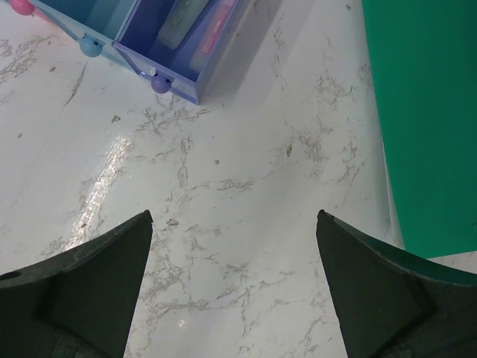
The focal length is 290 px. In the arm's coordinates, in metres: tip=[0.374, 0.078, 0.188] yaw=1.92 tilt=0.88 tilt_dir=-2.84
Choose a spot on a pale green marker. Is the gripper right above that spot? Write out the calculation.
Pale green marker: at (184, 14)
Going straight down, the gripper lands at: (225, 200)
Offset right in the image ≈ -0.040 m
Offset up in the image ≈ 0.193 m
Image right, in the arm's axes = (cos(yaw), sin(yaw)) = (cos(1.92), sin(1.92)) = (-0.342, 0.940)
Image up, in the arm's axes = (-sin(yaw), cos(yaw)) = (-0.940, -0.342)
Move = offset right × image right + offset up × image up = -0.040 × (-0.342, 0.940) + 0.193 × (-0.940, -0.342) = (-0.168, -0.104) m
Goal = tip + move = (0.374, 0.078) + (-0.168, -0.104) = (0.206, -0.026) m
Length of the move = √((-0.168)² + (-0.104)²) = 0.198 m
Lined up (within 0.02 m)? 0.198 ≥ 0.02, so no
